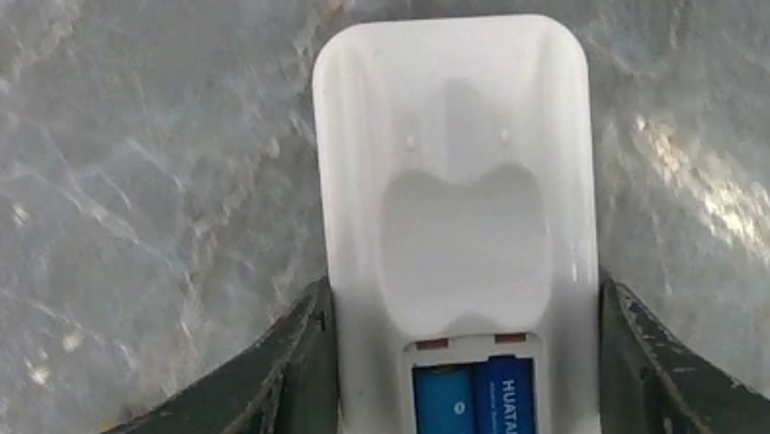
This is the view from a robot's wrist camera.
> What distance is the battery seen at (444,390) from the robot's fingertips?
1.8 cm.
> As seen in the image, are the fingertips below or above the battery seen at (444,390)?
Above.
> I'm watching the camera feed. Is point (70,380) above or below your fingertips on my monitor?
Below.
